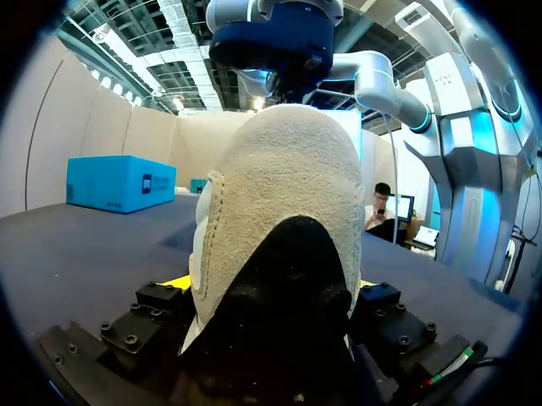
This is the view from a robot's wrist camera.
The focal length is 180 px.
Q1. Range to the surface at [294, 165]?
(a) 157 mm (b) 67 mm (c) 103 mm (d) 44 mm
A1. b

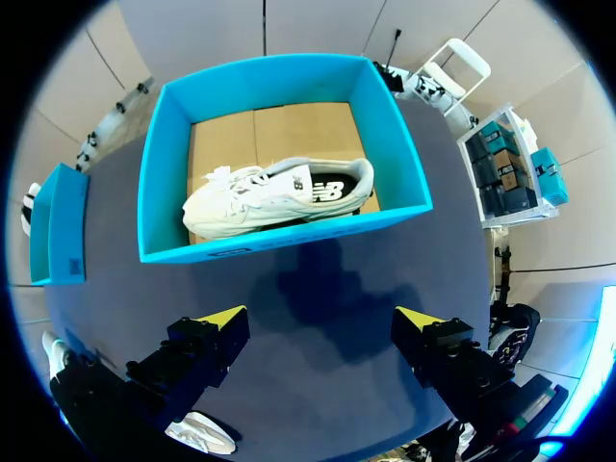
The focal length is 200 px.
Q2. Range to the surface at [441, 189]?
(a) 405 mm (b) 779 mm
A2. a

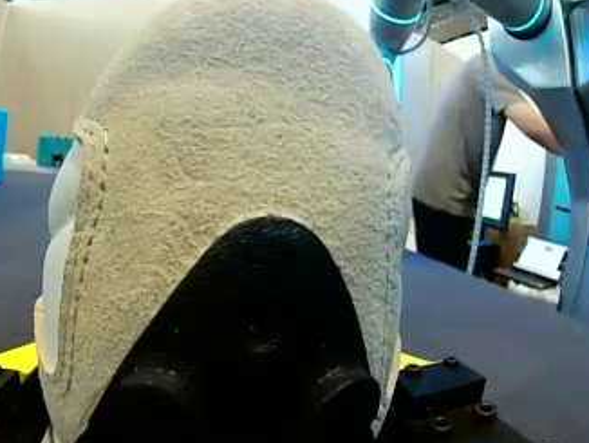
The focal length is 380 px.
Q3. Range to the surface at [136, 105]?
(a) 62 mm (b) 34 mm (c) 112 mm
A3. a

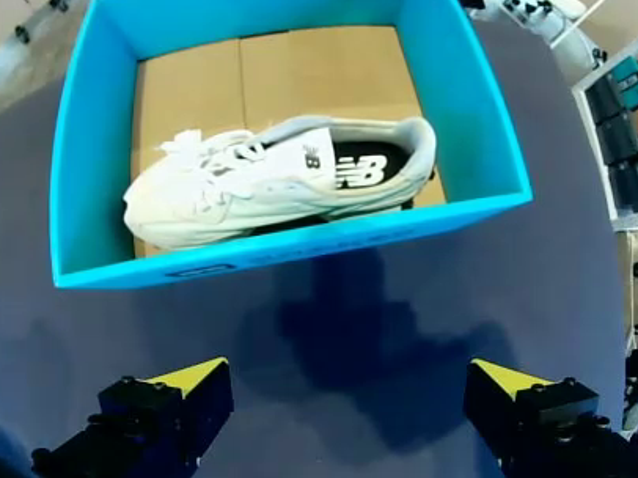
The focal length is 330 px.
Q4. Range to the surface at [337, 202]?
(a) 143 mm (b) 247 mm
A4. b

